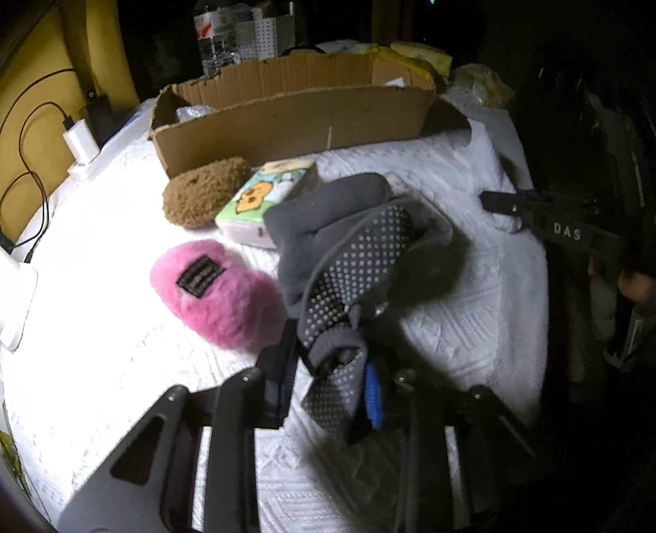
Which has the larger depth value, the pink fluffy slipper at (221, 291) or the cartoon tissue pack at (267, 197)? cartoon tissue pack
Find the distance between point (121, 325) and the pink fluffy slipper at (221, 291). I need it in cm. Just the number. 9.5
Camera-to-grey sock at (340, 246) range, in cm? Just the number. 11.0
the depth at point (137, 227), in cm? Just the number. 17.0
